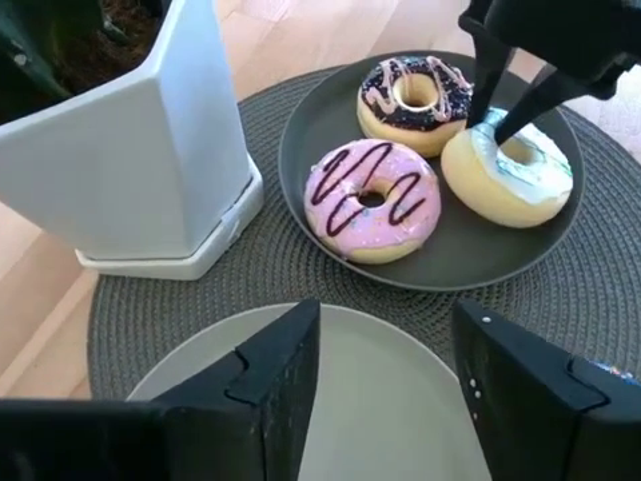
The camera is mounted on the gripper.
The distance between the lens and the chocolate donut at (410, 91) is 11.8 inches.
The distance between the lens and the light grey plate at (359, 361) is 9.2 inches.
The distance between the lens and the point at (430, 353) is 8.5 inches.
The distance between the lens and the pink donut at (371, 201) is 10.3 inches.
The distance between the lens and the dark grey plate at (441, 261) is 10.3 inches.
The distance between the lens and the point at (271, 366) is 2.8 inches.
